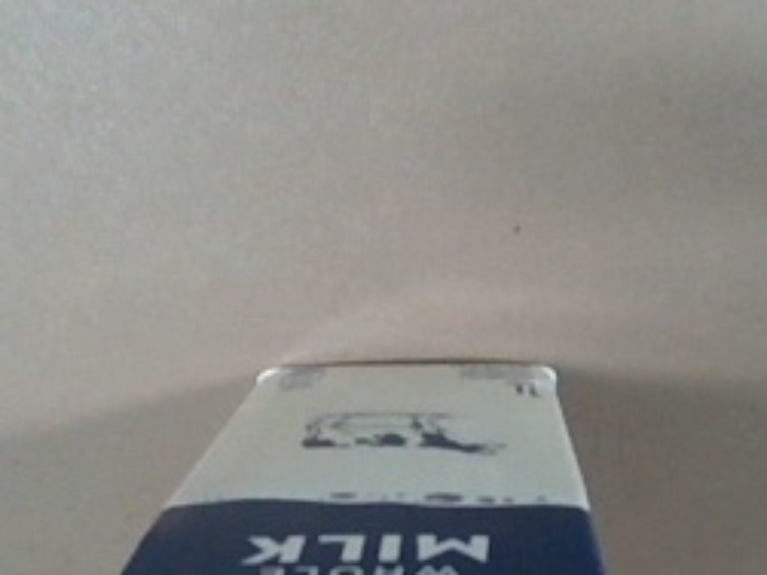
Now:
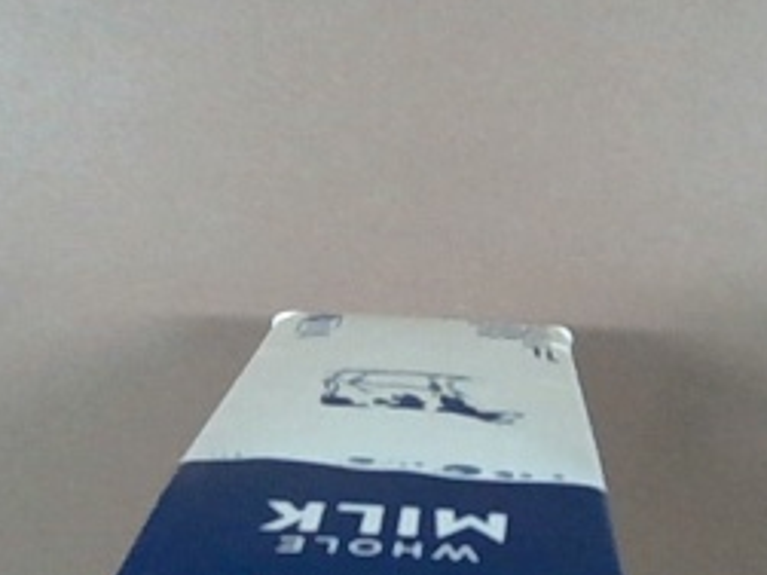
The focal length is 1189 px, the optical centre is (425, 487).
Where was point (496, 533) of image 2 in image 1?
moved
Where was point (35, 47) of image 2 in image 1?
[741, 14]
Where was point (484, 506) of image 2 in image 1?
moved
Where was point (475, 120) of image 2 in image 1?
out of view
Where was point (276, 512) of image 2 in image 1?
moved
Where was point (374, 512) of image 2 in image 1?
moved
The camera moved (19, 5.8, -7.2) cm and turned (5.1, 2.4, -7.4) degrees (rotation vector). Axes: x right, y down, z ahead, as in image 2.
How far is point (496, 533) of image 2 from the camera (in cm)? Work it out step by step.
Match in image 1: it moved, so can't triangulate
Depth ≈ 17.4 cm
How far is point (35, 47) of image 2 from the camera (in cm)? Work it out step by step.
Match in image 1: (741, 14)
Lens distortion: small
Corrected for the turn = (741, 14) rotated by (-5.1, -2.4, 7.4) degrees = (729, 176)
Shift in x = 729 - 35 = 694 px
Pixels from centre = 729 - 425 = 304 px
Depth = (focal length * move right - pixels from centre * move ahead) / shift = (1189 * 19 - 304 * (-7.2)) / 694 = (22591 - (-2188.8)) / 694 = 24779.8 / 694 = 35.7 cm
